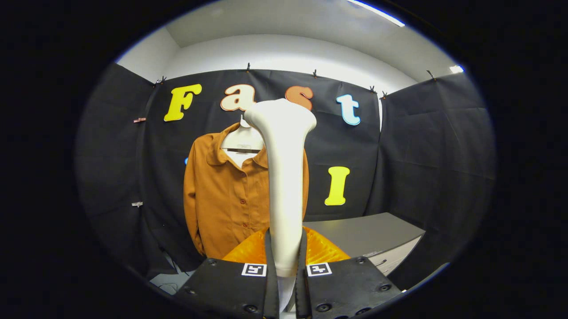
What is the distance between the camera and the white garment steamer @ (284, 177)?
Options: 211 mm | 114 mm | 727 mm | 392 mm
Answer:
114 mm
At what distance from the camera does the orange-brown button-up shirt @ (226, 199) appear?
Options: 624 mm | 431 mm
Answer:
431 mm
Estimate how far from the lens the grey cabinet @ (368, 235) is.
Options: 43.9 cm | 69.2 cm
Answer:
43.9 cm
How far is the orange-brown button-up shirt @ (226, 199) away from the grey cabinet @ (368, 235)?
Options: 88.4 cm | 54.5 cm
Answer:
54.5 cm
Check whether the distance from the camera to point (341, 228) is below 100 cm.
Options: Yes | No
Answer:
Yes
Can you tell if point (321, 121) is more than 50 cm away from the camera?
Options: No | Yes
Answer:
Yes
